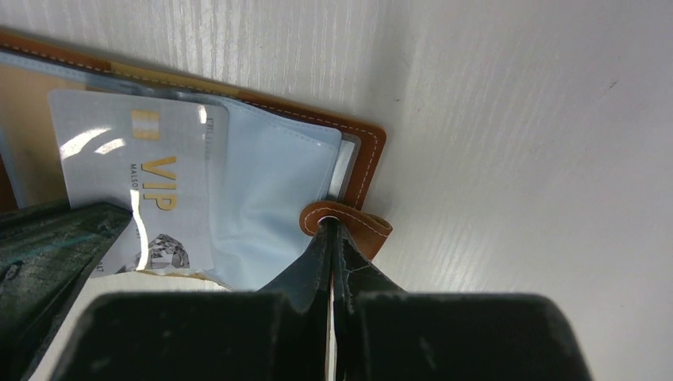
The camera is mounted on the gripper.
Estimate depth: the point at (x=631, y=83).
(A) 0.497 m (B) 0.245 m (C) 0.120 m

(C) 0.120 m

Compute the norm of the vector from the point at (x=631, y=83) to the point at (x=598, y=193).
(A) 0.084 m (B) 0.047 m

(B) 0.047 m

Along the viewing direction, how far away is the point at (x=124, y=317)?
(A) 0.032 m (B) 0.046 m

(A) 0.032 m

